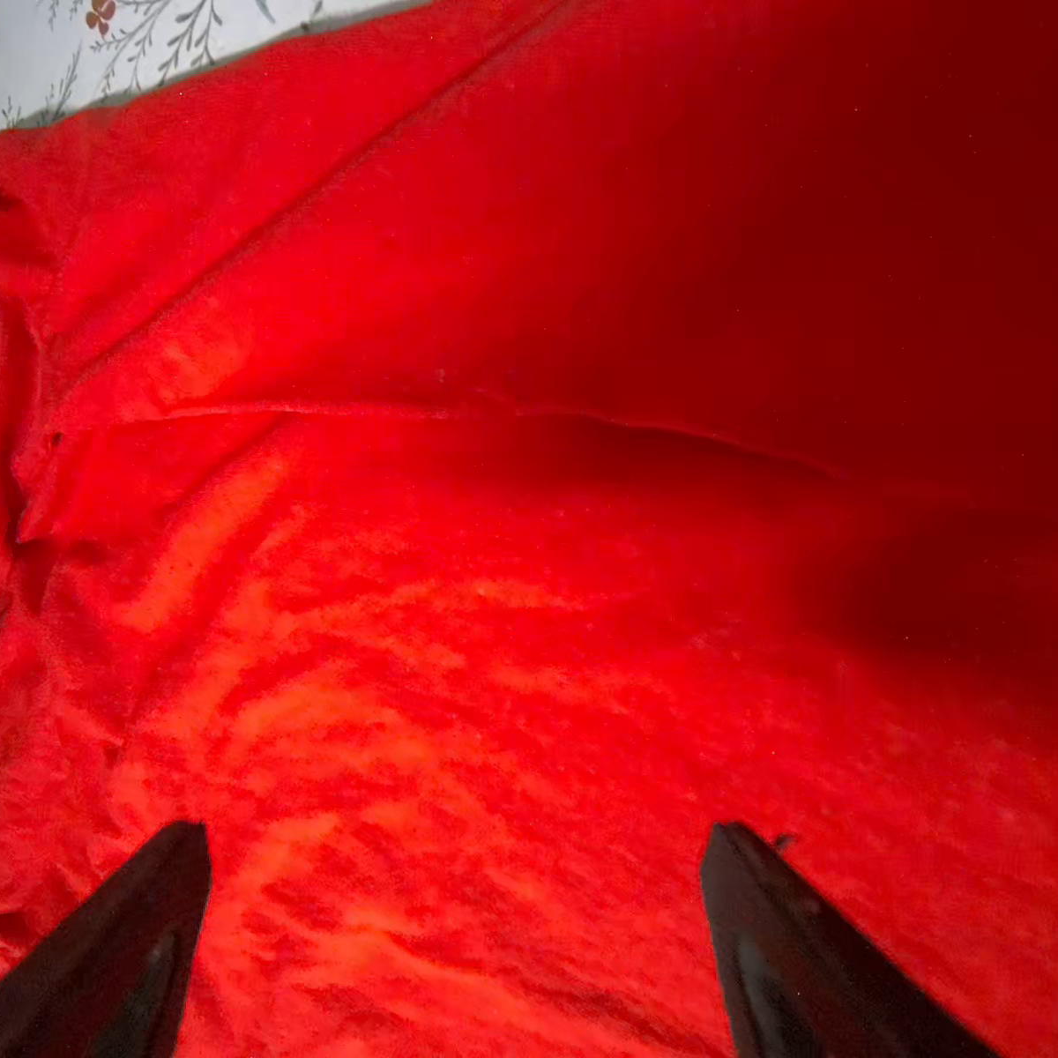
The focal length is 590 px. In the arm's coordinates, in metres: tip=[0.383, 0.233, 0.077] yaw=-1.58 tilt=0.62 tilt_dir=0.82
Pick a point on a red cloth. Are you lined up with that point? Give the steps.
Red cloth: pixel (567, 431)
Spot straight below the gripper: (567, 715)
Gap right in the image ≈ 0.000 m
Gap up in the image ≈ 0.066 m
Image right, in the arm's axes = (cos(yaw), sin(yaw)) = (cos(-1.58), sin(-1.58)) = (-0.009, -1.000)
Image up, in the arm's axes = (-sin(yaw), cos(yaw)) = (1.000, -0.009)
Move = gap right × image right + gap up × image up = 0.000 × (-0.009, -1.000) + 0.066 × (1.000, -0.009) = (0.066, -0.001) m
Goal = tip + move = (0.383, 0.233) + (0.066, -0.001) = (0.449, 0.232) m
Distance to move = √(0.066² + (-0.001)²) = 0.066 m
Lined up (within 0.02 m)? 0.066 ≥ 0.02, so no
